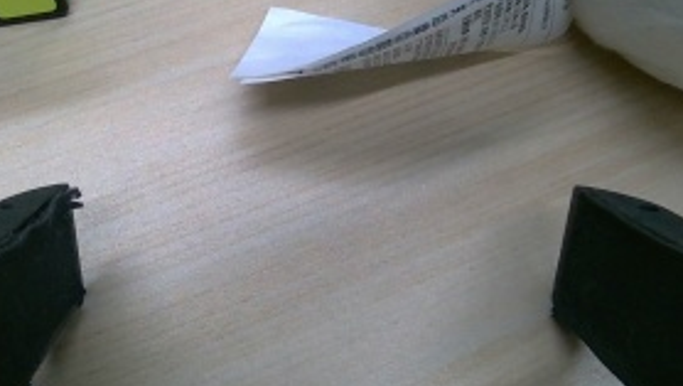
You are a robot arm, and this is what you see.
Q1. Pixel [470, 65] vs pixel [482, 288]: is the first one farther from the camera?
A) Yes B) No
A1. A) Yes

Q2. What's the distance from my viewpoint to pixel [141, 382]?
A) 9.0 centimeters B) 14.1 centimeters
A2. A) 9.0 centimeters

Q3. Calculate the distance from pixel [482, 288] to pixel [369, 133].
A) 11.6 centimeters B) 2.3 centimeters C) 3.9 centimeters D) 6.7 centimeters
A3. C) 3.9 centimeters

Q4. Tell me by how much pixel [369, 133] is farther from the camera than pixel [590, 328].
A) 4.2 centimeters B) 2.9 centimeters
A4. B) 2.9 centimeters

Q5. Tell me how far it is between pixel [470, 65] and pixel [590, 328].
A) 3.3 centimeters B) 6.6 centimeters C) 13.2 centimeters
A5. B) 6.6 centimeters

